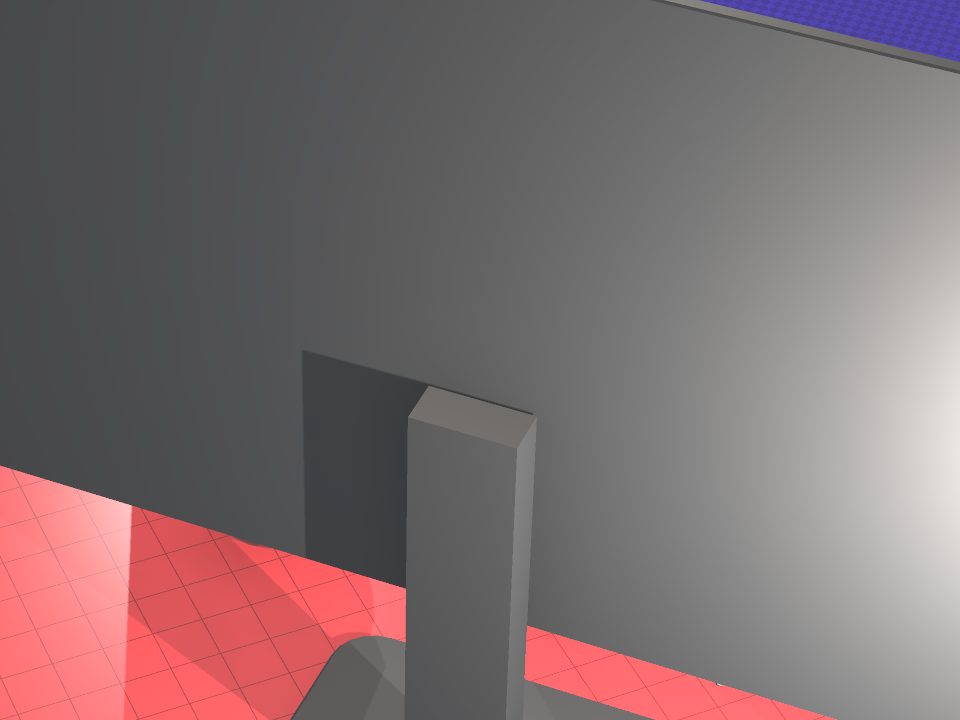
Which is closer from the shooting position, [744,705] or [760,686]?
[760,686]

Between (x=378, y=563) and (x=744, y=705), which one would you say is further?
(x=744, y=705)

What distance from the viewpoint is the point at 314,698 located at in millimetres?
1632

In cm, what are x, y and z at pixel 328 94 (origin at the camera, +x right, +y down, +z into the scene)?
(-6.8, -11.9, 133.8)

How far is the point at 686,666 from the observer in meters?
1.47

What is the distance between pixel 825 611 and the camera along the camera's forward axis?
1.41m

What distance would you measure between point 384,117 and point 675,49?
0.15 m

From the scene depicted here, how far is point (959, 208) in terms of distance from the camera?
1.24 m

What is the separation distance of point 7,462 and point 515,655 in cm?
29.4

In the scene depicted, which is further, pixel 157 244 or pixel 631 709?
pixel 631 709

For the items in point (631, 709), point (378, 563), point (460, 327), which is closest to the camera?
point (460, 327)

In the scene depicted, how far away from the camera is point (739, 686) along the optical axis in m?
1.46

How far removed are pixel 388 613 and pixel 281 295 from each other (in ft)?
1.08

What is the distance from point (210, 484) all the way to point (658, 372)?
27.7 centimetres

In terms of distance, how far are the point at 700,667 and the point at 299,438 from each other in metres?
0.23

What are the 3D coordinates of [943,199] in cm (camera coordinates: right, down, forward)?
(19.2, -6.7, 124.3)

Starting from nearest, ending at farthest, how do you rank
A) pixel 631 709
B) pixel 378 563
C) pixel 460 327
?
1. pixel 460 327
2. pixel 378 563
3. pixel 631 709

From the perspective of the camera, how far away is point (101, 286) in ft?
4.81

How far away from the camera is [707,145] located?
1274mm

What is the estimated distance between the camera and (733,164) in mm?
1274

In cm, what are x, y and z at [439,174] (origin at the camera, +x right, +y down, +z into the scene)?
(-1.8, -8.3, 134.1)

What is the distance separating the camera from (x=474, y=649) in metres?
1.48

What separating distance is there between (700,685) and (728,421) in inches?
13.23
